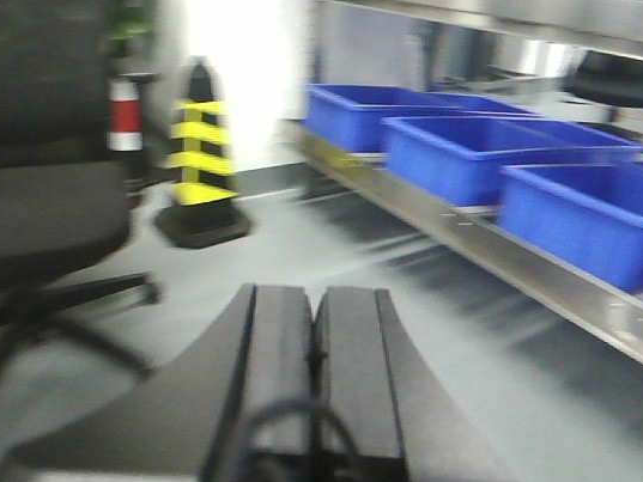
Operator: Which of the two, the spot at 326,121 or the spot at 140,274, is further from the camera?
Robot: The spot at 326,121
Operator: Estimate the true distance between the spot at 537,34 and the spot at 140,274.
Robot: 1.18 m
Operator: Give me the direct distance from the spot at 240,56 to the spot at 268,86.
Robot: 0.16 m
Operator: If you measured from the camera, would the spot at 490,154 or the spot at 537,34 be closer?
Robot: The spot at 537,34
